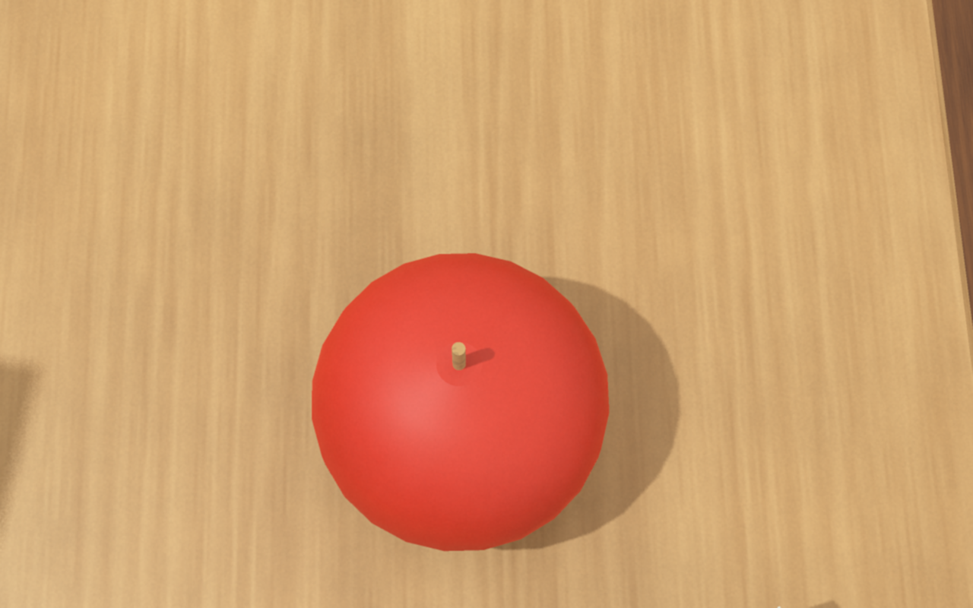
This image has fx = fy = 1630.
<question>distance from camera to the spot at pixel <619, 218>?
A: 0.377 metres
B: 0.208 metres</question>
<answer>A</answer>
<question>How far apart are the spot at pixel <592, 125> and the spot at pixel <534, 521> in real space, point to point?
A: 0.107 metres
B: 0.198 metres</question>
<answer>A</answer>
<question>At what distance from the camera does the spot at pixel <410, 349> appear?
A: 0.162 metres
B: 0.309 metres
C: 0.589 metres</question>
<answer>B</answer>
